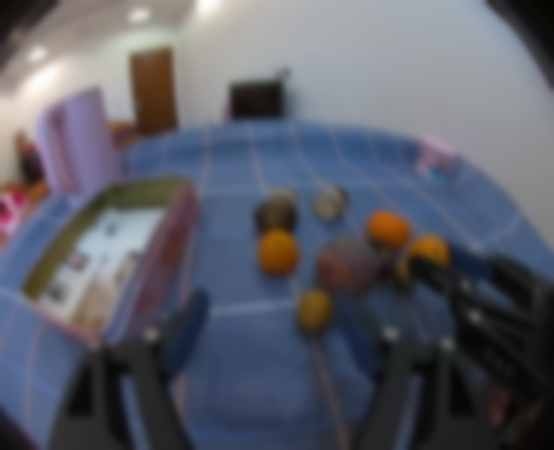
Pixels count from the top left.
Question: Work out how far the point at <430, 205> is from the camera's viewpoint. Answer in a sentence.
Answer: In camera coordinates, the point at <430, 205> has a depth of 10.5 inches.

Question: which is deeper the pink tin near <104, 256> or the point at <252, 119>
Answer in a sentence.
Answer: As for the pink tin near <104, 256> and the point at <252, 119>, the farther away is the point at <252, 119>.

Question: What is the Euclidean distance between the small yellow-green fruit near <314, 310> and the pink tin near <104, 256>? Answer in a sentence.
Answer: The estimated distance from the pink tin near <104, 256> to the small yellow-green fruit near <314, 310> is 8.8 inches.

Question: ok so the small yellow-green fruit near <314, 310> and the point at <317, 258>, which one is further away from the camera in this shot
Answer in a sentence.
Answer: When the small yellow-green fruit near <314, 310> and the point at <317, 258> are compared by camera distance, the farther is the point at <317, 258>.

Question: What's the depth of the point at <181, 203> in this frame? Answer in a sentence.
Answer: The estimated depth of the point at <181, 203> from the camera is 7.7 inches.

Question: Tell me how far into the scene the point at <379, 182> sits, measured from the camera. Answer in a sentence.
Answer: Seen from the camera, the point at <379, 182> lies at a depth of 12.8 inches.

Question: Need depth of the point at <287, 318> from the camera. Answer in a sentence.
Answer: From the lens, the point at <287, 318> is about 5.6 inches away.

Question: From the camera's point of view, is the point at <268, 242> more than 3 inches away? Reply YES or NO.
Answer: YES

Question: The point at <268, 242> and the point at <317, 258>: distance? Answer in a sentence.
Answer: The point at <317, 258> lies at a distance from the point at <268, 242> of about 1.4 inches.

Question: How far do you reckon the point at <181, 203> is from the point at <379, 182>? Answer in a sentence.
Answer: distance from the point at <181, 203> to the point at <379, 182> is roughly 12.3 inches

